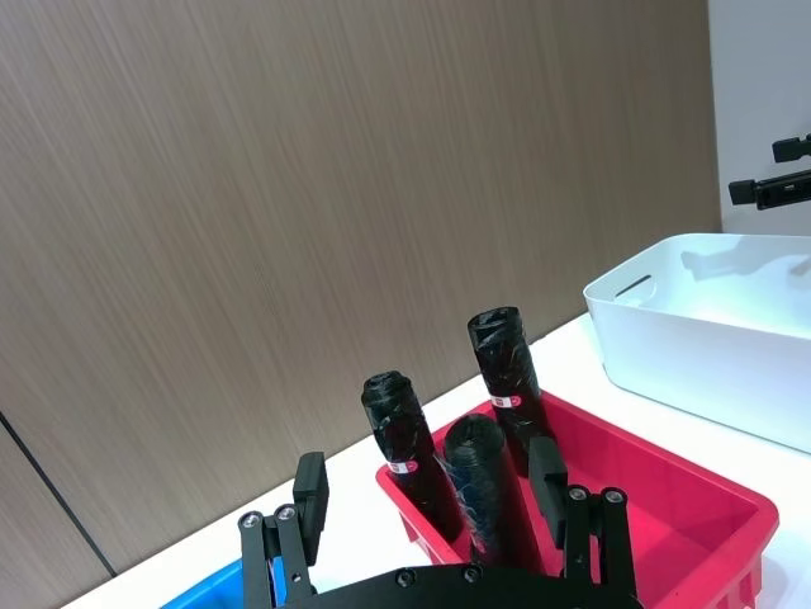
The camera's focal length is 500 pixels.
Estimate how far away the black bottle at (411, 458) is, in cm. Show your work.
Actual size ~ 3.9 cm
Edge pixels: (389, 467), (434, 450)
Size in pixels = sqrt((434 - 389)**2 + (467 - 450)**2) = 48 px
Distance = focal length * actual size / size in pixels = 500 * 3.9 / 48 = 40.6 cm
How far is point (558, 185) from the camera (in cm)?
68.0
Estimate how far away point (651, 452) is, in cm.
36.8
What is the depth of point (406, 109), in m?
0.566
